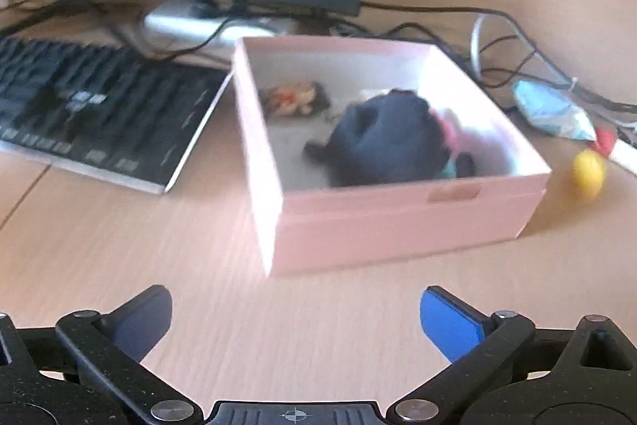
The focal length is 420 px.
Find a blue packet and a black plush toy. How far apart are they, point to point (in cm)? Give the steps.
Blue packet: at (550, 106), depth ~ 38.4 cm
Black plush toy: at (381, 139), depth ~ 24.4 cm
Gap across the image ~ 23.4 cm
Depth gap = 38.4 - 24.4 = 14.0 cm
Straight-line distance = sqrt(gap across the image**2 + depth gap**2) = sqrt(23.4**2 + 14.0**2) = 27.3 cm
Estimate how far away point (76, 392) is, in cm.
6.0
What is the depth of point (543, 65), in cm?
45.2
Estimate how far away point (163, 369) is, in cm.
19.6
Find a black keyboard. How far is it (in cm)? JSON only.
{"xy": [43, 100], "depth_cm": 29.8}
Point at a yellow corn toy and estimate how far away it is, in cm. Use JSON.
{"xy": [588, 167], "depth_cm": 35.6}
